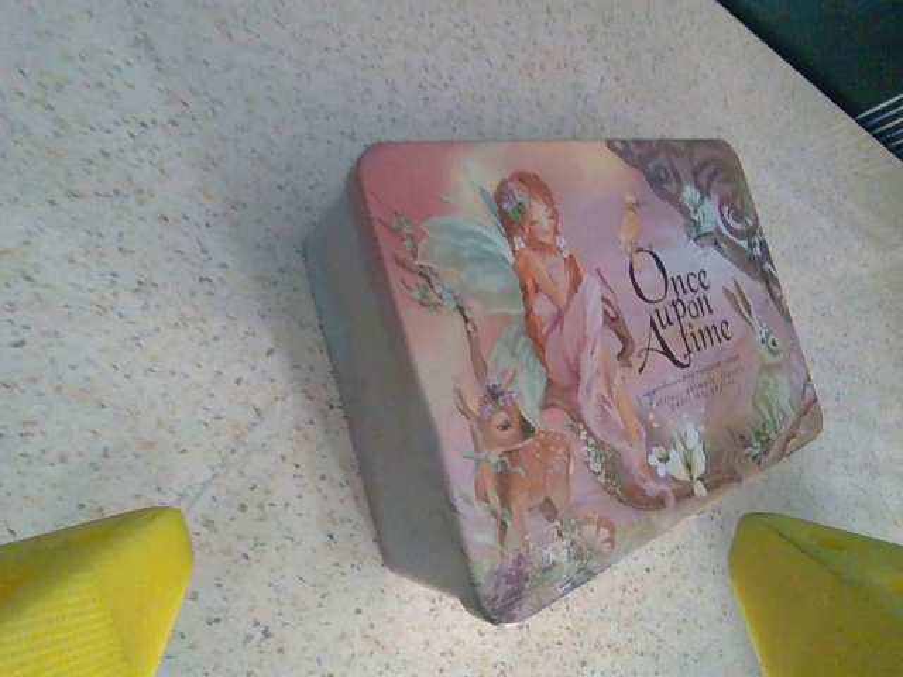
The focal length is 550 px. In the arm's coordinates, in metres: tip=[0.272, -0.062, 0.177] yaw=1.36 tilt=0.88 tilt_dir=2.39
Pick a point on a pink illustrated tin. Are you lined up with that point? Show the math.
Pink illustrated tin: at (562, 344)
Spot straight below the gripper: (252, 500)
Offset right in the picture ≈ 0.097 m
Offset up in the picture ≈ 0.064 m
Picture right, in the arm's axes = (cos(yaw), sin(yaw)) = (cos(1.36), sin(1.36)) = (0.209, 0.978)
Picture up, in the arm's axes = (-sin(yaw), cos(yaw)) = (-0.978, 0.209)
Move = offset right · picture right + offset up · picture up = 0.097 · (0.209, 0.978) + 0.064 · (-0.978, 0.209) = (-0.042, 0.108) m
New position = tip + move = (0.272, -0.062) + (-0.042, 0.108) = (0.230, 0.046) m
Length of the move = √((-0.042)² + 0.108²) = 0.116 m
Lined up (within 0.02 m)? 0.116 ≥ 0.02, so no
